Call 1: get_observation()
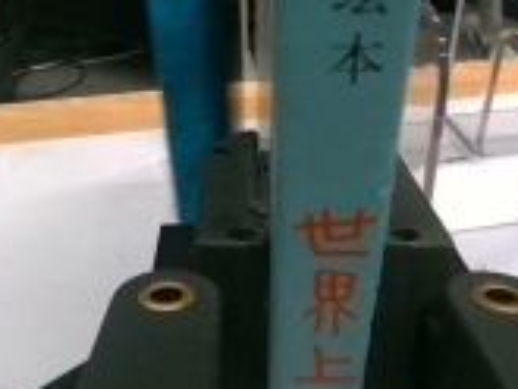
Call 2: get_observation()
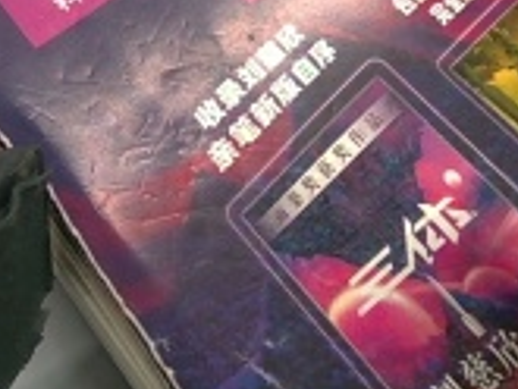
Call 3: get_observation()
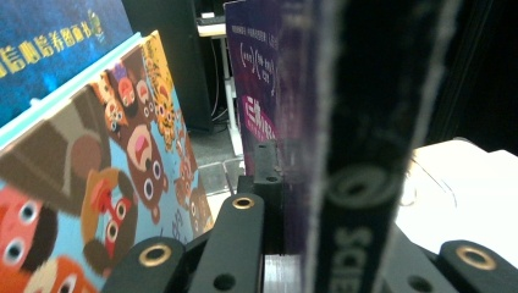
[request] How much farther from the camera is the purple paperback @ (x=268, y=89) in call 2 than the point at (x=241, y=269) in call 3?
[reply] 10.7 centimetres
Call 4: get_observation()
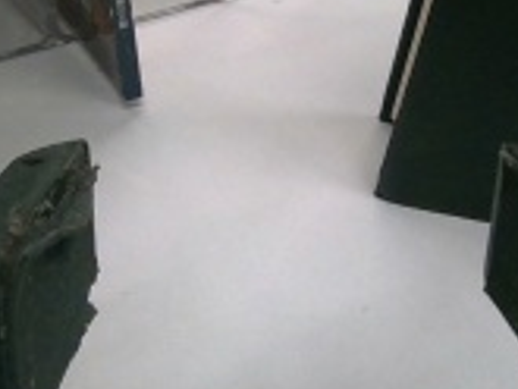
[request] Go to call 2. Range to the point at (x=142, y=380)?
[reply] 11.8 centimetres
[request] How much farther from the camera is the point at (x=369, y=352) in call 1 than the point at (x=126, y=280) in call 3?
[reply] 2.8 centimetres
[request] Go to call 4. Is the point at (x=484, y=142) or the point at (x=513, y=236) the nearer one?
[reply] The point at (x=513, y=236)
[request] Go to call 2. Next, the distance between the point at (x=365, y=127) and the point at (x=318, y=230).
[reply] 3.7 centimetres
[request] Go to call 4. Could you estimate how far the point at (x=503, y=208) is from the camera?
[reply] 10.8 centimetres
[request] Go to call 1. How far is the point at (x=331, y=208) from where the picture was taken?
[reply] 6.4 centimetres
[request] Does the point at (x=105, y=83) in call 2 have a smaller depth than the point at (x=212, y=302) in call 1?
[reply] No
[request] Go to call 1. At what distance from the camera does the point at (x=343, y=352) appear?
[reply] 7.4 centimetres
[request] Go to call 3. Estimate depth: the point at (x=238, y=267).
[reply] 5.4 centimetres
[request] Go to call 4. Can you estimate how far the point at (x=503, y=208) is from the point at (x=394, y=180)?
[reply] 12.0 centimetres
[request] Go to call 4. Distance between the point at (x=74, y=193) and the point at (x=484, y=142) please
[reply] 15.5 centimetres
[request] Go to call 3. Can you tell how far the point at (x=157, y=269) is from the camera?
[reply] 5.5 centimetres
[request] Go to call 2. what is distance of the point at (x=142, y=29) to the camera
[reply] 16.4 centimetres
